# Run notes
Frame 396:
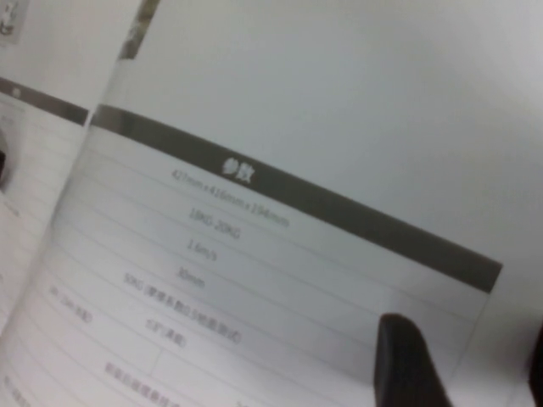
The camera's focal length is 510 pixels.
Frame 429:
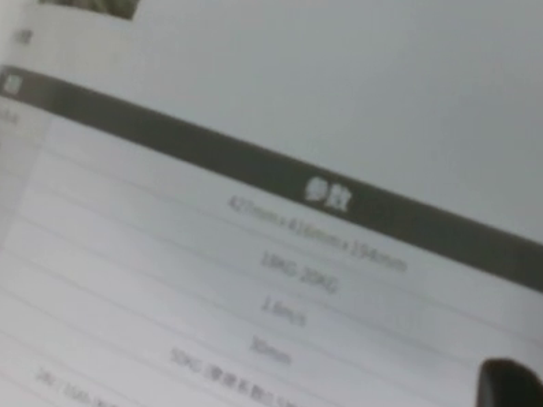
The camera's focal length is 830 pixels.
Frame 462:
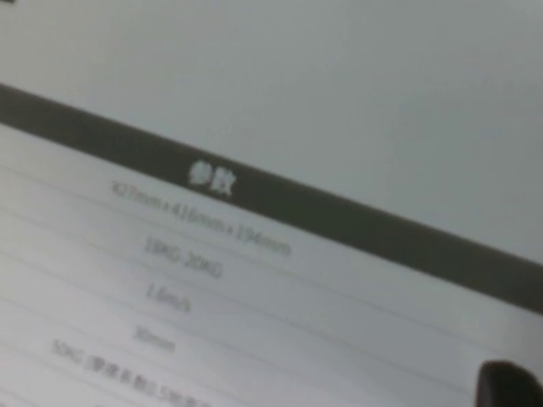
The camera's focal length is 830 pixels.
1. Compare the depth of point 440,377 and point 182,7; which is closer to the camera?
point 440,377
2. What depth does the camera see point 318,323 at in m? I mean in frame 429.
~0.152 m
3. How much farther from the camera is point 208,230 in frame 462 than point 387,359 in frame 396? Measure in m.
0.062 m
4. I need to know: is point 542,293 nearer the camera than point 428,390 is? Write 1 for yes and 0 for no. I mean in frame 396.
0
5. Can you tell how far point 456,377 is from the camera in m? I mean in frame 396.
~0.124 m
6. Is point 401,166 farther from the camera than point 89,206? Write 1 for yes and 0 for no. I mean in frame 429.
0
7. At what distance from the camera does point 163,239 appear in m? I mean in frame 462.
~0.158 m
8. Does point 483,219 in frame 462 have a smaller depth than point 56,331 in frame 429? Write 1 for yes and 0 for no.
1
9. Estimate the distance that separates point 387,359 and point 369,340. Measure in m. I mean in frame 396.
~0.036 m
